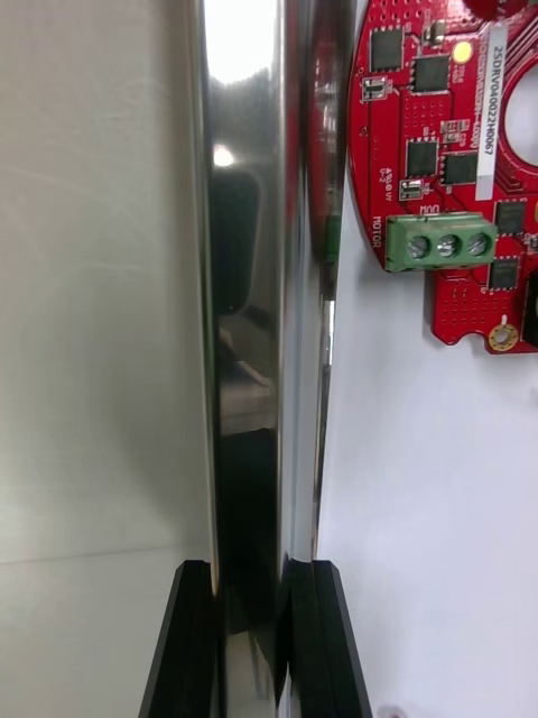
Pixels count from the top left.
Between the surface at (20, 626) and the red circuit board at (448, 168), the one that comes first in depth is the red circuit board at (448, 168).
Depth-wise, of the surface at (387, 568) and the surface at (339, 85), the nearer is the surface at (339, 85).
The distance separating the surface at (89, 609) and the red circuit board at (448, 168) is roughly 14.3cm.
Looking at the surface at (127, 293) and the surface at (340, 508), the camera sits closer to the surface at (127, 293).
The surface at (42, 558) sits 11.3cm from the camera.
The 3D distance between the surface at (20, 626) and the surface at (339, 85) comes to 15.6cm.
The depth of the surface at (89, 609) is 12.0cm.
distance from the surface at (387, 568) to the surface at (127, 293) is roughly 11.0cm
